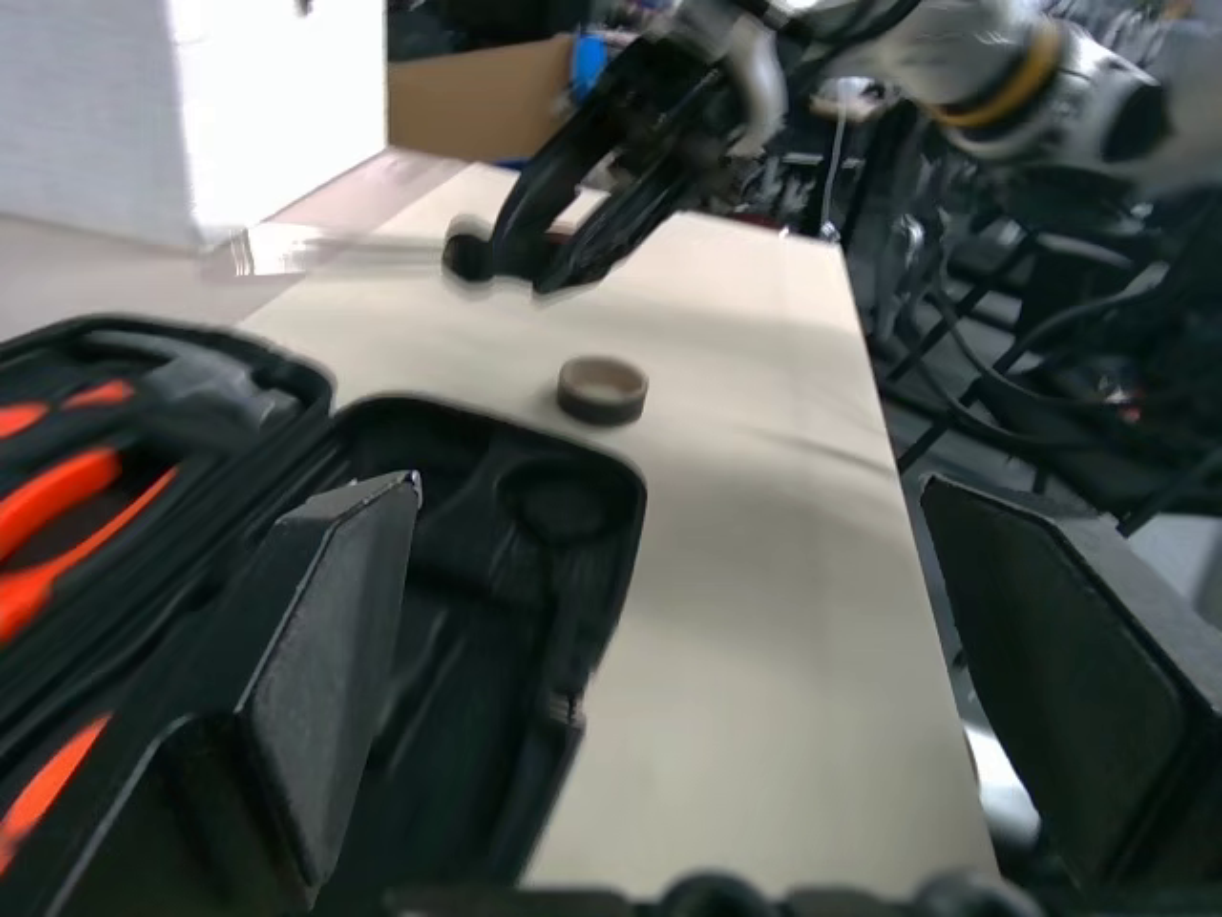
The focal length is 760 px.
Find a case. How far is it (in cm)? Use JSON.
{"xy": [333, 686], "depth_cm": 7.2}
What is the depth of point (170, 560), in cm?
22.4
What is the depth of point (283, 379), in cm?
33.0
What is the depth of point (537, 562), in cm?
26.6
